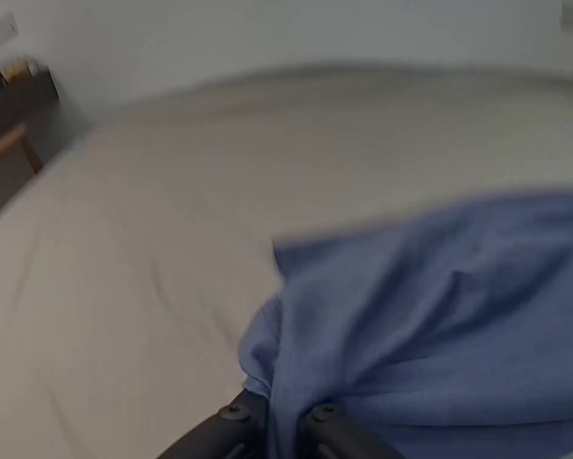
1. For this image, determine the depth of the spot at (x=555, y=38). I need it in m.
Roughly 0.886 m.
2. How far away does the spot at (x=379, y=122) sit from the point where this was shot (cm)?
Roughly 67.6 cm.
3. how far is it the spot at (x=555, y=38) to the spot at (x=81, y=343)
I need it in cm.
Roughly 158.1 cm.
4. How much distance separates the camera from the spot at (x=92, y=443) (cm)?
Roughly 23.3 cm.
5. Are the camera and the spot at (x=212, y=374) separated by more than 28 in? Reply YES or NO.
NO.
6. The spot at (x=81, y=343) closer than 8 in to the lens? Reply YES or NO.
NO.
